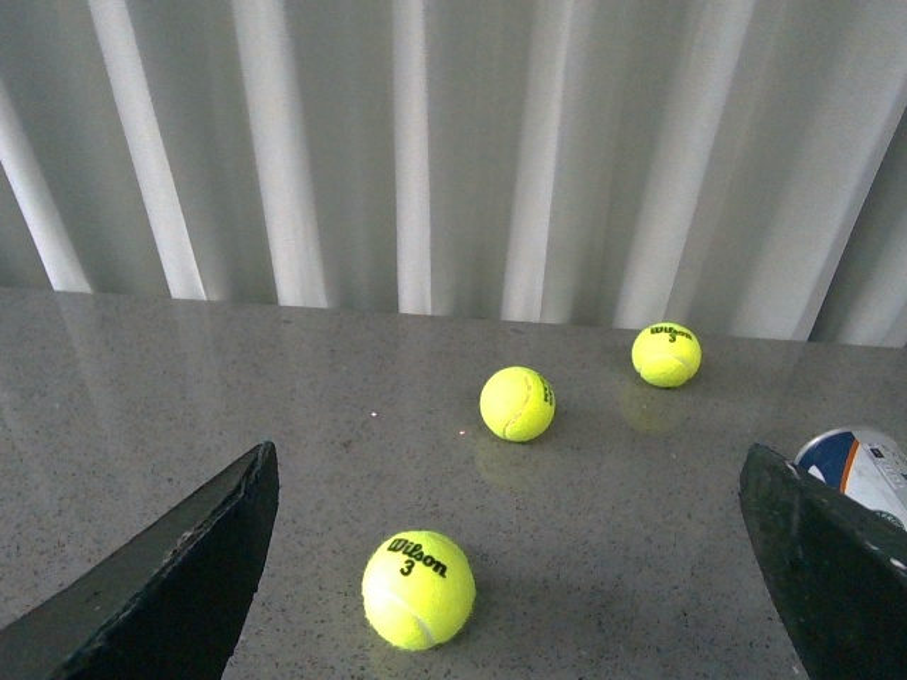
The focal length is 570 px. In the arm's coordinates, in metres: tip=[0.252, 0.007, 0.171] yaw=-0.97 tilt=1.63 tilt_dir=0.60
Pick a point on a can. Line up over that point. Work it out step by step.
Can: at (858, 461)
Spot straight below the gripper: below the picture
Error right in the picture ≈ 0.272 m
Error up in the picture ≈ 0.226 m
Picture right, in the arm's axes = (cos(yaw), sin(yaw)) = (cos(-0.97), sin(-0.97)) = (0.565, -0.825)
Picture up, in the arm's axes = (-sin(yaw), cos(yaw)) = (0.825, 0.565)
Move = error right · picture right + error up · picture up = 0.272 · (0.565, -0.825) + 0.226 · (0.825, 0.565) = (0.340, -0.097) m
Target = tip + move = (0.252, 0.007) + (0.340, -0.097) = (0.592, -0.090) m
Length of the move = √(0.340² + (-0.097)²) = 0.354 m
Lined up to begin with (within 0.02 m)? 0.354 ≥ 0.02, so no
